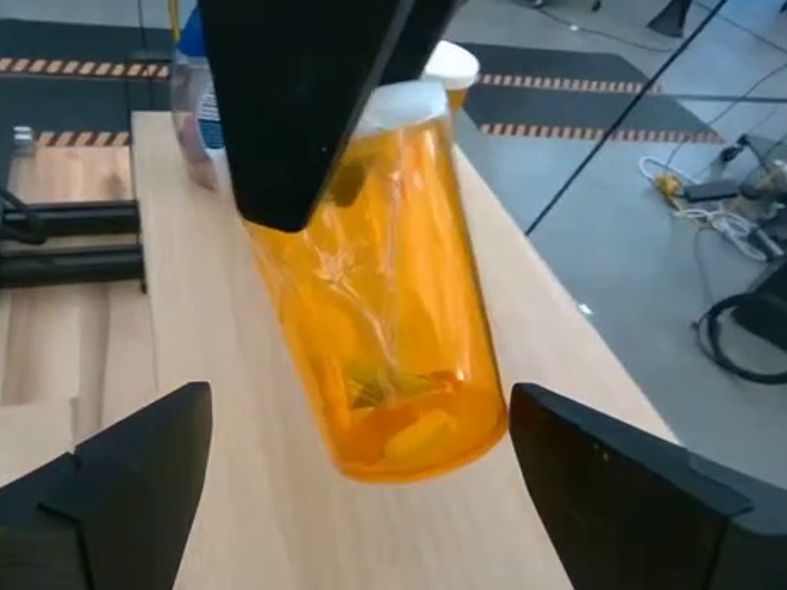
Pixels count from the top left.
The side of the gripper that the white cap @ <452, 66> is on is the right.
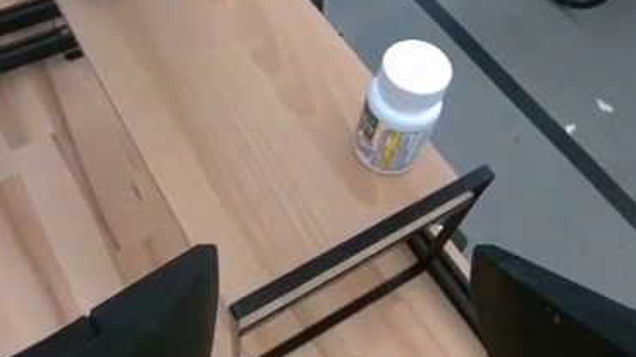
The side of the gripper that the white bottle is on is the right.
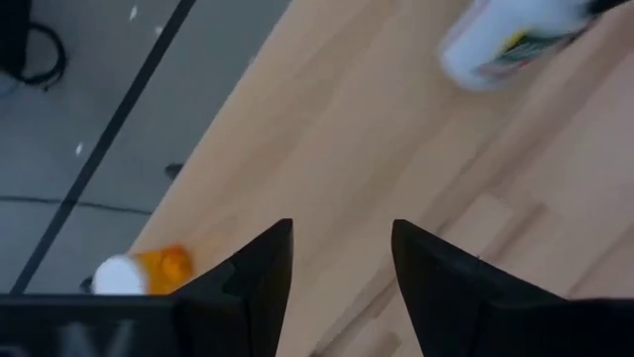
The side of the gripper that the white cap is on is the left.
